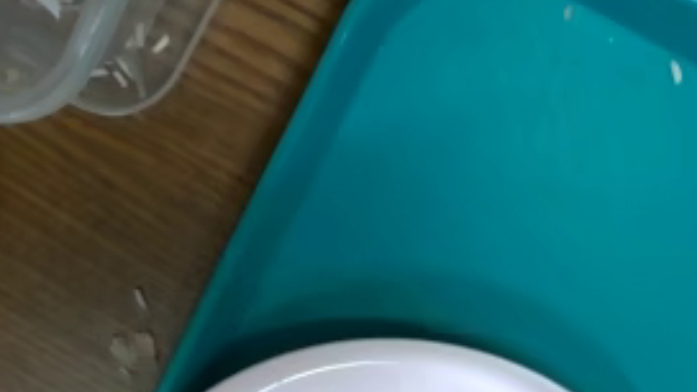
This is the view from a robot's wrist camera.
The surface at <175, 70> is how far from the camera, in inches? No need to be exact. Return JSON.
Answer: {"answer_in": 10}
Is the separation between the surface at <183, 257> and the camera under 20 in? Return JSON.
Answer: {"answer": true}
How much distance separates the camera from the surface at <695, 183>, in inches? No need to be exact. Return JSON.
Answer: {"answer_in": 10}
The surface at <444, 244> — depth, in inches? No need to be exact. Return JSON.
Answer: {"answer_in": 10}
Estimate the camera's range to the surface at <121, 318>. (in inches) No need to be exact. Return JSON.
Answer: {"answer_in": 10}
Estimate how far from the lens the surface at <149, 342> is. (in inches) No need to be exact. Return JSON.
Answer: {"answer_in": 10}
